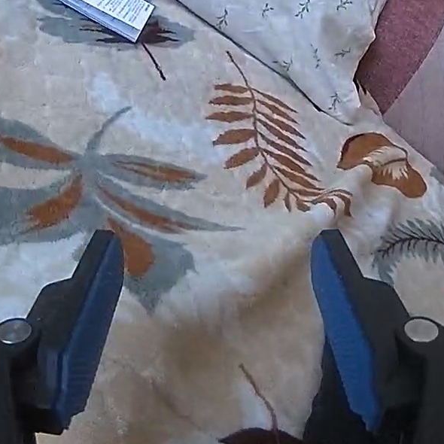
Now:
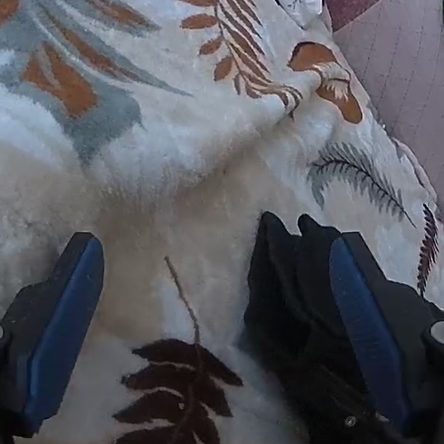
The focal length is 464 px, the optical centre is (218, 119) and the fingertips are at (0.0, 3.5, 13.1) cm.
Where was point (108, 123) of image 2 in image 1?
[165, 276]
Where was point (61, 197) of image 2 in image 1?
[136, 339]
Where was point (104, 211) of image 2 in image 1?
[174, 341]
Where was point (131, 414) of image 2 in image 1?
out of view
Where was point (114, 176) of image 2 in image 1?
[177, 315]
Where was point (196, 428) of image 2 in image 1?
out of view
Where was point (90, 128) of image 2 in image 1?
[150, 284]
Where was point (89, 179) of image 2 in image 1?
[156, 321]
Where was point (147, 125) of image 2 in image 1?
[199, 268]
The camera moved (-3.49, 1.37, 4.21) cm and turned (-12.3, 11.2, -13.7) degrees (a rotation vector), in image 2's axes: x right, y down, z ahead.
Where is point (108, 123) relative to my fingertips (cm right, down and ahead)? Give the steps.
Same point in image 1: (165, 276)
Lens distortion: small
With the camera's turn undone = (165, 276) rotated by (12.3, -11.2, 13.7) degrees = (50, 149)
Shift in x = 50 - 108 = -58 px
Pixels from centre = 50 - 218 = -168 px
Depth = (focal length * move right - pixels from centre * move ahead) / shift = (464 * (-3.49) - (-168) * 4.21) / (-58) = (-1619.36 - (-707.28)) / (-58) = -912.08 / (-58) = 15.7 cm
Right of the camera = (x - centre x) * depth / focal length = (108 - 218) * 15.7 / 464 = -3.7 cm
Down from the camera = (y - centre y) * depth / focal length = (123 - 119) * 15.7 / 464 = 0.1 cm
From the fingertips = (right, down, depth) - fingertips = (-3.7, 0.1, 15.7) - (0.0, 3.5, 13.1) = (-3.7, -3.4, 2.6) cm
Between the fingers? no
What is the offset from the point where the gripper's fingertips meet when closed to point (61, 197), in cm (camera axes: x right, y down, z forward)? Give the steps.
Same point in image 1: (136, 339)
Lens distortion: too large to triangulate
Depth by eye ≈ 11.8 cm
Right of the camera ≈ -4.2 cm
Down from the camera ≈ 2.1 cm
From the fingertips = (right, down, depth) - fingertips = (-4.2, 2.1, 11.8) - (0.0, 3.5, 13.1) = (-4.2, -1.4, -1.3) cm
Between the fingers? maybe
